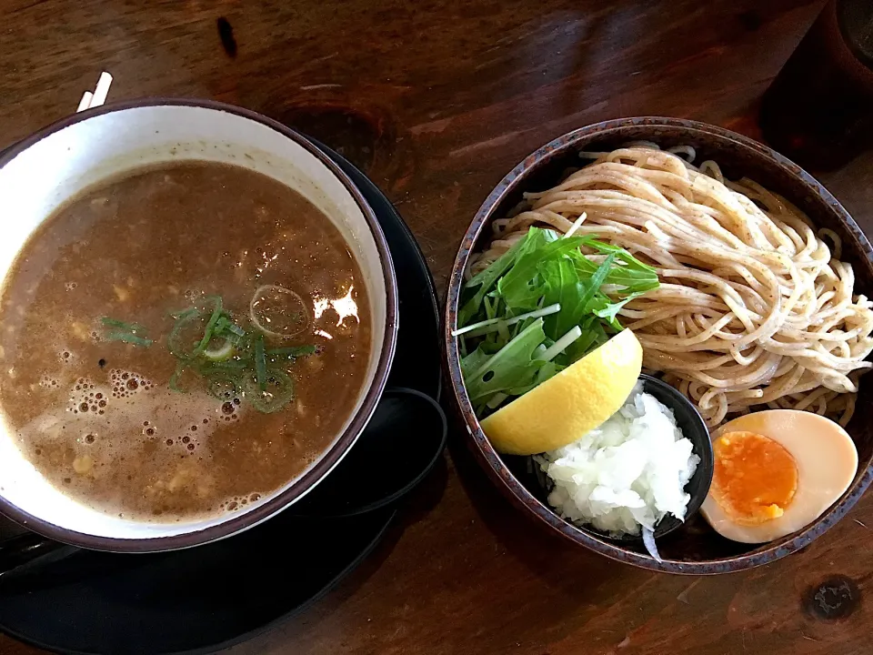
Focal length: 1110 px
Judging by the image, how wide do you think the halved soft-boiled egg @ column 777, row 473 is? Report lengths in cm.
5 cm
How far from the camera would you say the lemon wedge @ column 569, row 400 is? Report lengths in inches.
15 in
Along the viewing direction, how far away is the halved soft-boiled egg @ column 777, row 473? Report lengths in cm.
42 cm
